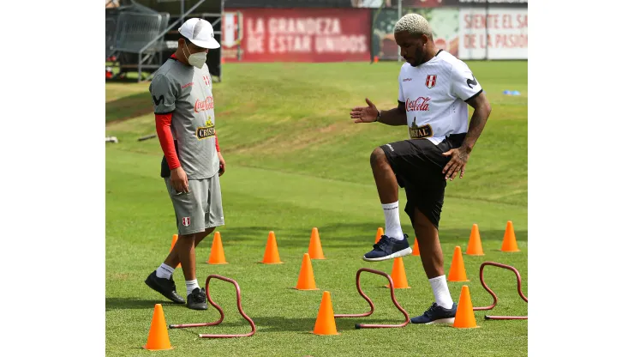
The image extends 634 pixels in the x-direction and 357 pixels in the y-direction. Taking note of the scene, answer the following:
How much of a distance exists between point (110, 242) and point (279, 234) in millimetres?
2472

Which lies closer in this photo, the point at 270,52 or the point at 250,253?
the point at 250,253

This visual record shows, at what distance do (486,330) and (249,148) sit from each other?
20932 mm

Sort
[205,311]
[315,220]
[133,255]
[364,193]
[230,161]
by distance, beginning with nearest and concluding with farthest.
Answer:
[205,311] < [133,255] < [315,220] < [364,193] < [230,161]

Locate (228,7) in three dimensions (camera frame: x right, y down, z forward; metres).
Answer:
(-3.92, -7.56, 47.59)

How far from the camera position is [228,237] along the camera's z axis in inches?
571

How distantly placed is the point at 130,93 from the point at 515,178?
67.2 ft

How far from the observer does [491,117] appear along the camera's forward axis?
95.8 ft

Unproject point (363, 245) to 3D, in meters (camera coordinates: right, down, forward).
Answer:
(0.60, 0.85, 13.78)

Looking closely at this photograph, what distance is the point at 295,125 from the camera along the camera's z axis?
31.3 metres

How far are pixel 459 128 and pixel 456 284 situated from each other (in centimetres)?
265

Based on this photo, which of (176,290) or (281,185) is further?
(281,185)

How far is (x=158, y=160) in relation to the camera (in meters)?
26.5

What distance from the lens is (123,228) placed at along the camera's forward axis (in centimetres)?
1514

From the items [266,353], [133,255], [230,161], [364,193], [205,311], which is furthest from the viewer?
[230,161]

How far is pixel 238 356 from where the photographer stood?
728cm

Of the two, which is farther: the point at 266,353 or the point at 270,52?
the point at 270,52

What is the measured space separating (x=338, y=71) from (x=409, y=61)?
34.4 metres

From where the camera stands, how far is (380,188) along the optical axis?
26.9 feet

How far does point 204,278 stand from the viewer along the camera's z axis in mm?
10883

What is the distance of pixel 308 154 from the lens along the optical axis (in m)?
27.1

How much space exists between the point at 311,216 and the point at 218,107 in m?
18.6

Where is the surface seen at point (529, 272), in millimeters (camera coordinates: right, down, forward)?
(1296, 571, 6551)
